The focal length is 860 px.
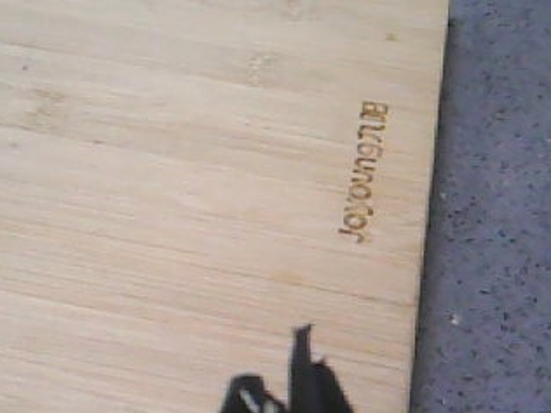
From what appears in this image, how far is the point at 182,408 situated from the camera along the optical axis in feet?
0.786

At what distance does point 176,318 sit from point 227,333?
1.6 cm

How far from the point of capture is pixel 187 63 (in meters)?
0.339

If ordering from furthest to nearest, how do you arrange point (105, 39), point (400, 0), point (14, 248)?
point (400, 0)
point (105, 39)
point (14, 248)

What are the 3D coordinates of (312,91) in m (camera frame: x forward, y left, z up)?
(0.333, -0.015, 0.045)

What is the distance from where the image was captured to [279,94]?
33.0cm

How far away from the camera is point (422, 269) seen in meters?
0.280

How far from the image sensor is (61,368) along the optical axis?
246 millimetres

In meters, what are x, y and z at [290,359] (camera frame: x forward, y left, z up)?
(0.239, -0.004, -0.043)

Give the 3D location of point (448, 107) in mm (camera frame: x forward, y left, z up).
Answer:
(358, -72, 41)

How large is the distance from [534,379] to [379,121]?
0.109m

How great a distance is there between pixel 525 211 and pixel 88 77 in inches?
6.81

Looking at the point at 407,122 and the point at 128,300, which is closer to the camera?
the point at 128,300

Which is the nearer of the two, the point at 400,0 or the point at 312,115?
the point at 312,115

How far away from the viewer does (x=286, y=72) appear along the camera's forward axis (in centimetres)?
33.9

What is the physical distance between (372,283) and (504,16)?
19.0 centimetres

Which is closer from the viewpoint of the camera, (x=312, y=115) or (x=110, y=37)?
(x=312, y=115)

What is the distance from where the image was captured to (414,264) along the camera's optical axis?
279 millimetres

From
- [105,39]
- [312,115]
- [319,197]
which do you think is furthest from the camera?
[105,39]

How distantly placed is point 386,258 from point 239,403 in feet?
0.596

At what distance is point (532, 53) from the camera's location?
0.386 m

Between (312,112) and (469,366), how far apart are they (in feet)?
0.364

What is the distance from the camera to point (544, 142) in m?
0.347
